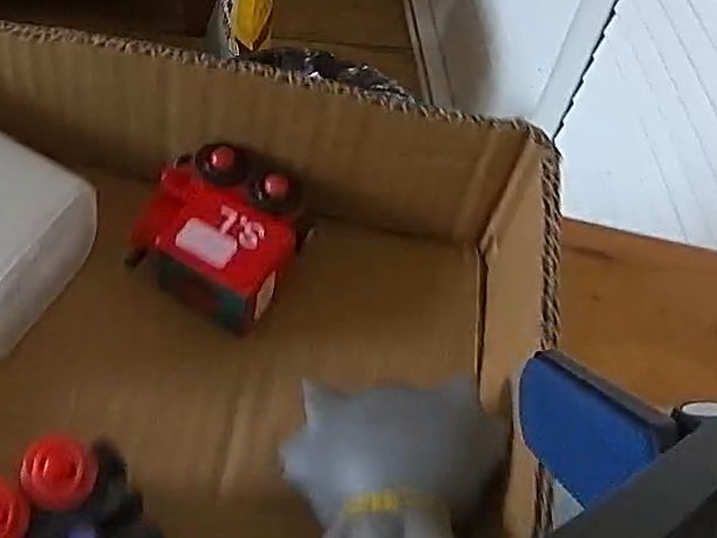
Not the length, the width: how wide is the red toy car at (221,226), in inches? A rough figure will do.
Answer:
2 in, roughly.
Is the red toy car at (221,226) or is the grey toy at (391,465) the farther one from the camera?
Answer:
The red toy car, it's more distant.
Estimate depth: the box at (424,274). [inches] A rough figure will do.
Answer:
Roughly 12 in from the viewpoint.
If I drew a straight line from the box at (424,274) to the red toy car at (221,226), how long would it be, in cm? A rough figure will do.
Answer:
Approximately 8 cm.
